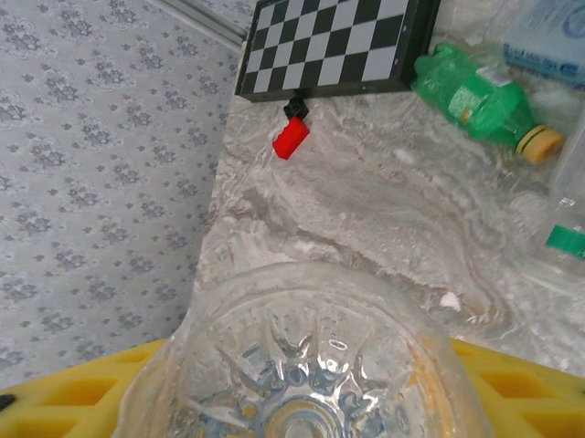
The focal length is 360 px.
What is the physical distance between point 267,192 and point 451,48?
35.5cm

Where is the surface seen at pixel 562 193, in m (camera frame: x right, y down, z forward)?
(0.210, -0.020, 0.275)

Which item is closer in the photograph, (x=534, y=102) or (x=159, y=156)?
(x=534, y=102)

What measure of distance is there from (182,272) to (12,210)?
1.086ft

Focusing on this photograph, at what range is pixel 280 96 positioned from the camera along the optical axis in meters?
0.60

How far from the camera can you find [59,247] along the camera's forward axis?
0.63 m

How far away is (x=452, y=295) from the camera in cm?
37.3

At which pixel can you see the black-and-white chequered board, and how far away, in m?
(337, 41), 0.495 m

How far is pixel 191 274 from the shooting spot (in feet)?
2.66

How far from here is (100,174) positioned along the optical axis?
25.86 inches

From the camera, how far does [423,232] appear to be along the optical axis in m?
0.41

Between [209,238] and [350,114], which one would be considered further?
[209,238]

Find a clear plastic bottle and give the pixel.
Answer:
[312,351]

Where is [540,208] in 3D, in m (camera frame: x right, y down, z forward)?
(0.229, -0.010, 0.328)

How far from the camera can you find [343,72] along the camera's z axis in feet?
1.57

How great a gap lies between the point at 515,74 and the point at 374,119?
0.17 m

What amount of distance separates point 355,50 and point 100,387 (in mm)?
488

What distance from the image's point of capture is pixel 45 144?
1.951ft

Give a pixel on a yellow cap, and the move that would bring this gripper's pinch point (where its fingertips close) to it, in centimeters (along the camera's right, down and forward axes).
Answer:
(539, 144), offset (20.7, -9.9, 20.5)

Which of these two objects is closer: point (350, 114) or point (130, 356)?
point (130, 356)
